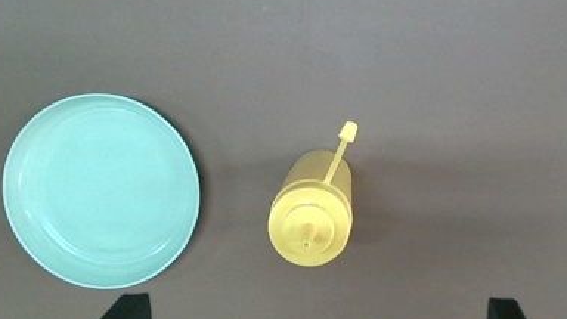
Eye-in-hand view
To hold on to the mint green plate at x=101, y=186 with a single half-width crop, which side should I cut away, right or left?
Answer:
right
Within the frame, could more equal-width items be lined up side by side to the left of the mint green plate at x=101, y=186 than to its right?
Answer:
no
